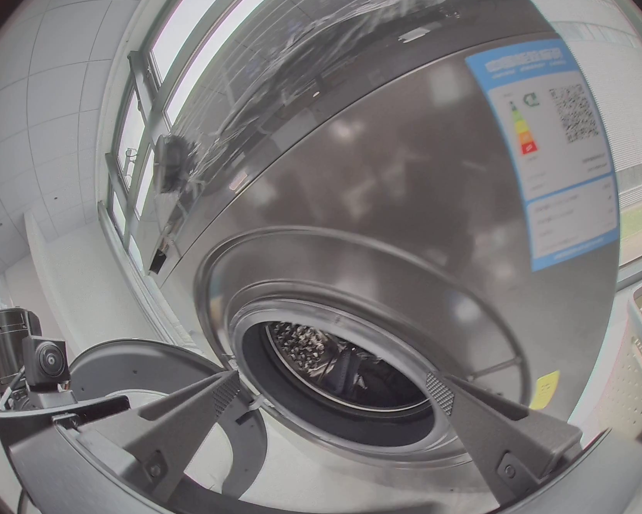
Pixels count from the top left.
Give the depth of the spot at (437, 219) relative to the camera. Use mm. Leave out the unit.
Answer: 92
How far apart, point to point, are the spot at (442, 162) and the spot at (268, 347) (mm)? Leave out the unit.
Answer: 374
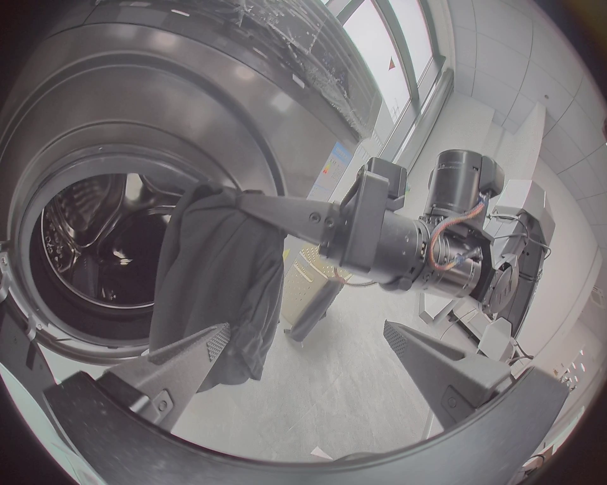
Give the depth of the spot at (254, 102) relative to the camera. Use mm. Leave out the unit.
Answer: 116
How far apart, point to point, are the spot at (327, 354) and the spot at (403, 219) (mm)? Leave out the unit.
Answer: 814
